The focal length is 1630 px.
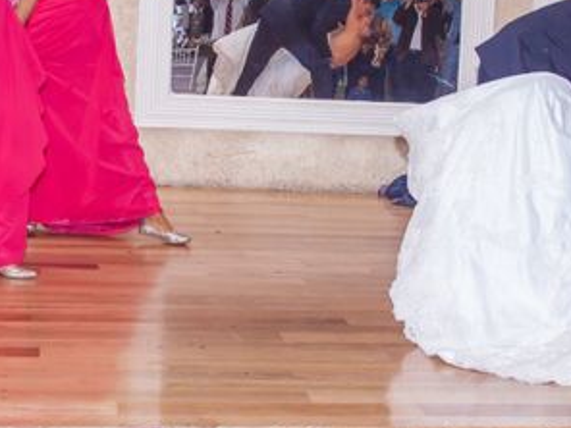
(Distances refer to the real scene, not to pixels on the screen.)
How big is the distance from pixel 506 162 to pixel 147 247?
2072 mm

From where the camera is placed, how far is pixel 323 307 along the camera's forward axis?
5158mm

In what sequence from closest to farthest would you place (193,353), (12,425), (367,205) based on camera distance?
1. (12,425)
2. (193,353)
3. (367,205)

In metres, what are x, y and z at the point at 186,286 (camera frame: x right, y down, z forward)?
(-0.33, 0.24, 5.41)

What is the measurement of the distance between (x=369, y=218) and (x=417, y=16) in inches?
50.2

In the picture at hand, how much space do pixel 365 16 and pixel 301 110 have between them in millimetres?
558

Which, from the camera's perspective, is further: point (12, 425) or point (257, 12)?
point (257, 12)

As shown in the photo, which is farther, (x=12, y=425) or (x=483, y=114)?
(x=483, y=114)

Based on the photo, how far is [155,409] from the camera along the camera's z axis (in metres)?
3.80

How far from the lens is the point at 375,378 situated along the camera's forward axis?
13.9 ft

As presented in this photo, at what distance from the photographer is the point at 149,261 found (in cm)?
588

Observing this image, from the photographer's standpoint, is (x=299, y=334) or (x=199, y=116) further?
(x=199, y=116)

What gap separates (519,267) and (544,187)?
0.23 metres

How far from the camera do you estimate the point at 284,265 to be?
590 centimetres

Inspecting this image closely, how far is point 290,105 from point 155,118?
656mm

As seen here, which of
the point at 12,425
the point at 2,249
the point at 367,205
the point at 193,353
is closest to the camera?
the point at 12,425

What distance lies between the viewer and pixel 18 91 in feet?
17.8

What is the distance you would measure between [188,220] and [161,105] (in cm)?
113

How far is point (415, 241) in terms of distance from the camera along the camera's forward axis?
474 cm

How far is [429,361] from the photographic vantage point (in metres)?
4.45

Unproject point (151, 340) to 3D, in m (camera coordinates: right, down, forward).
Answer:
(-0.37, 0.35, 4.57)

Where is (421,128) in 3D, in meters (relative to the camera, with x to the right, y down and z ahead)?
(0.40, -0.25, 4.78)

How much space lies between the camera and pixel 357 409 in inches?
153
